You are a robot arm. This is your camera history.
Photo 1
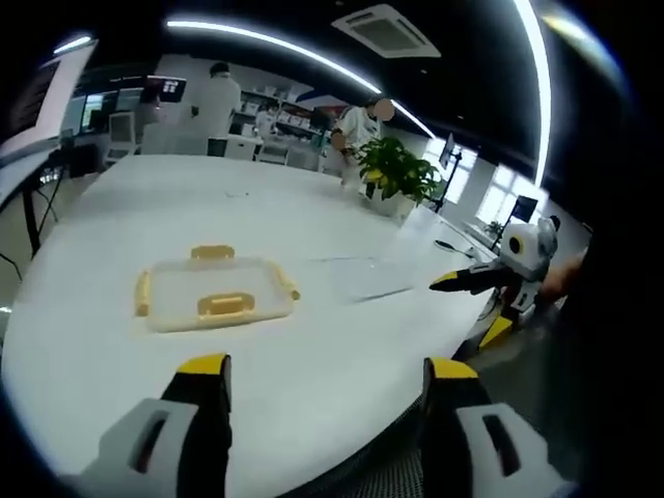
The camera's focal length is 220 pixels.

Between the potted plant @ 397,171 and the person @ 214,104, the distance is 86.6in.
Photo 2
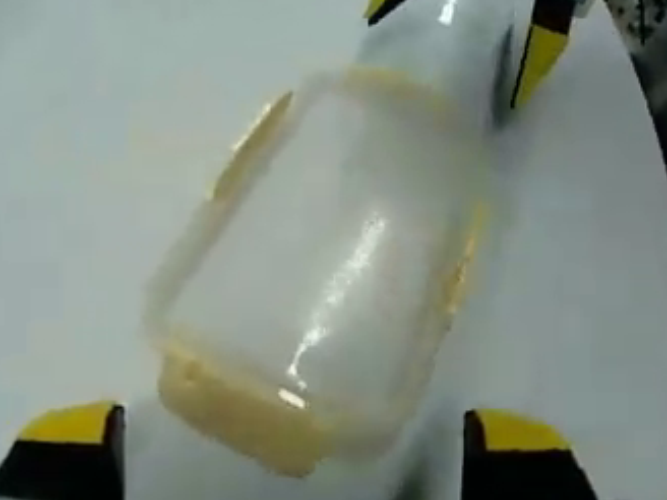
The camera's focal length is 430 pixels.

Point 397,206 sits 7.8in from the camera.
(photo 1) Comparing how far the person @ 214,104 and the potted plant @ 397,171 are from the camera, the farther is the person.
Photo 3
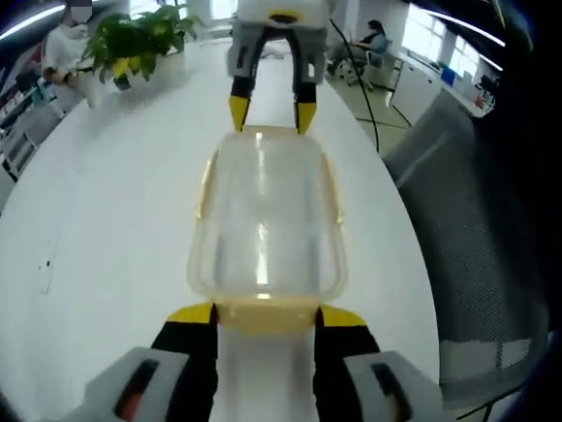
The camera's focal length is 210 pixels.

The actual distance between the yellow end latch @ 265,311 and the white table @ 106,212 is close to 11.4in.
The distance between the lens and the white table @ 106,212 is 9.0in.
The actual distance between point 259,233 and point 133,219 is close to 7.4in.
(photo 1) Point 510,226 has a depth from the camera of 8.8in.
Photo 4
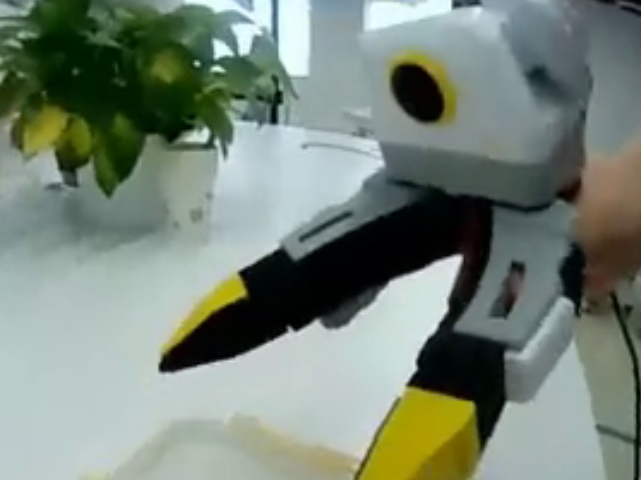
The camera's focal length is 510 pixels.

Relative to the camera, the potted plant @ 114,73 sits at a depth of 20.2in.
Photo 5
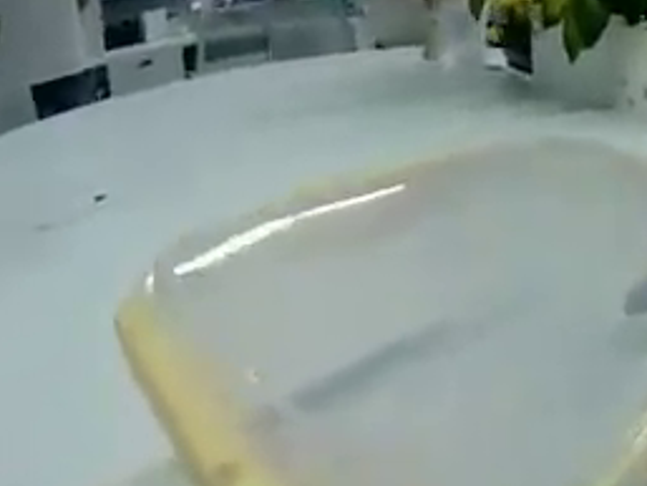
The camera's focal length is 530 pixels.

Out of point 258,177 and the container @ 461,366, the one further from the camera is point 258,177.
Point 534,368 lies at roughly 6.1in from the camera.
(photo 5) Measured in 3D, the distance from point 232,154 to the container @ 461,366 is 13.4in.
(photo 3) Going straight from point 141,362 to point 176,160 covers 12.2in.
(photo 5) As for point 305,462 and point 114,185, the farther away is point 114,185.
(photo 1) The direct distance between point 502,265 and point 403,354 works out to 8.0in.
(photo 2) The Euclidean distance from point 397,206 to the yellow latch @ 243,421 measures 4.6in.
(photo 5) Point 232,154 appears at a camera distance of 17.9in.
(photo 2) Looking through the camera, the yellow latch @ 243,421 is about 5.6in away.
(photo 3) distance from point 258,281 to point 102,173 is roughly 14.3in
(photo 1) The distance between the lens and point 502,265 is 10.0in.
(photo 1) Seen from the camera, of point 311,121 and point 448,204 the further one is point 448,204.
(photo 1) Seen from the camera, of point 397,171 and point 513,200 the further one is point 513,200.
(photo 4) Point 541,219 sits 6.6in from the camera.
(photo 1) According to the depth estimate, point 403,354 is 10.0in from the camera.
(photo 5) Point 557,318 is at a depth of 6.8in.
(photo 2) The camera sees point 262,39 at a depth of 9.7in.
